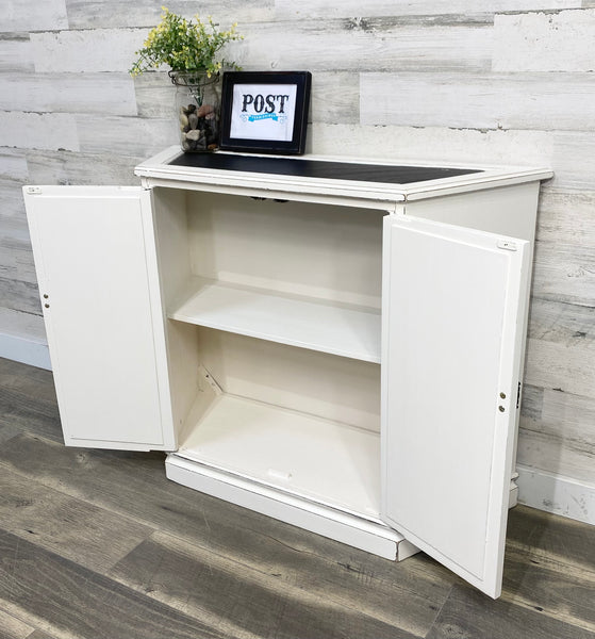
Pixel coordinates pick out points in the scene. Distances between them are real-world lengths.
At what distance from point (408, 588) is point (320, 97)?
1.19m

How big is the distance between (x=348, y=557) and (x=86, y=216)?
104 cm

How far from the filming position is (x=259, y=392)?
7.37ft

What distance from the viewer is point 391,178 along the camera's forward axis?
1.54 m

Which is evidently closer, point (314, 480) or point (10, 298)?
point (314, 480)

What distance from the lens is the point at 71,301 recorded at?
6.28ft

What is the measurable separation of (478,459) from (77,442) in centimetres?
118

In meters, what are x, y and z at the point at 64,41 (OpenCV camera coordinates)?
(-0.72, -0.86, 2.27)

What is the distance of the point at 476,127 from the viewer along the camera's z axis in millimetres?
1672

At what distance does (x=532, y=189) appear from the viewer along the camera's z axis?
5.30 feet

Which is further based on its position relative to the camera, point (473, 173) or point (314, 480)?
point (314, 480)

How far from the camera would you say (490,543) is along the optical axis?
1.40m

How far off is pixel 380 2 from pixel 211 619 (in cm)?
142

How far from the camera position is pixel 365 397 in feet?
6.68

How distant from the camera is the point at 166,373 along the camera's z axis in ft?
6.32

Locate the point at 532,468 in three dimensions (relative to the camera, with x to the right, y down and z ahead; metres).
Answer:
(0.60, 0.38, 1.87)

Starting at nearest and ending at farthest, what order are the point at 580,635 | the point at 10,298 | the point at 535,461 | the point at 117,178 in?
1. the point at 580,635
2. the point at 535,461
3. the point at 117,178
4. the point at 10,298

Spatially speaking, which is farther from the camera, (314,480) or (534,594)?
(314,480)

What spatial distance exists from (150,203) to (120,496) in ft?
2.61

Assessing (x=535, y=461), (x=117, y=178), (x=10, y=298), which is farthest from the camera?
(x=10, y=298)

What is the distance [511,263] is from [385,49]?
76cm

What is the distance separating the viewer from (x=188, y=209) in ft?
6.97

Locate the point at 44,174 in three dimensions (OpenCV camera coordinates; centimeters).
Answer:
(-87, -50, 252)
